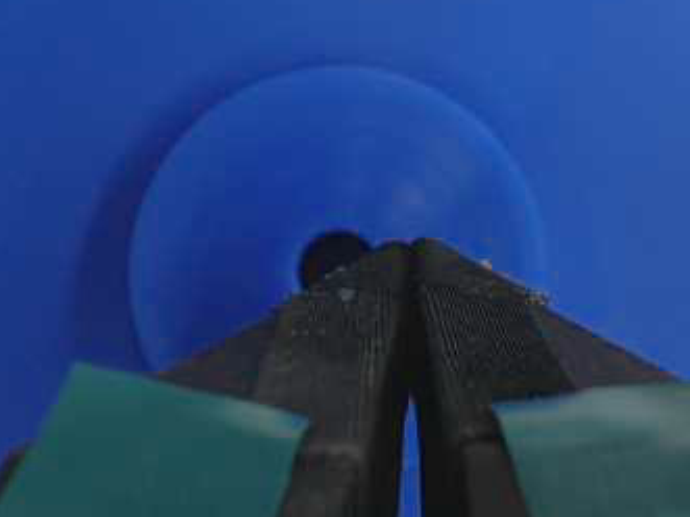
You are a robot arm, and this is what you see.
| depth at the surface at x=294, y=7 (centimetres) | 18.9 |
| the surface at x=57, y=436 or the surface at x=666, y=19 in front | surface at x=57, y=436 |
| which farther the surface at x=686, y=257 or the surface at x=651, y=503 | surface at x=686, y=257 |
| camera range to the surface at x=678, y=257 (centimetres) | 18.9 |
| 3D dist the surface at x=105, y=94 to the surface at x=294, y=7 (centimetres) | 3.0 |
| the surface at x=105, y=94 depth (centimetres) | 18.7 |
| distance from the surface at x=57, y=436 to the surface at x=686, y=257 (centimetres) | 12.6 |
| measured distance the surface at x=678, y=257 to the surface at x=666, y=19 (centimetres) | 3.5 |
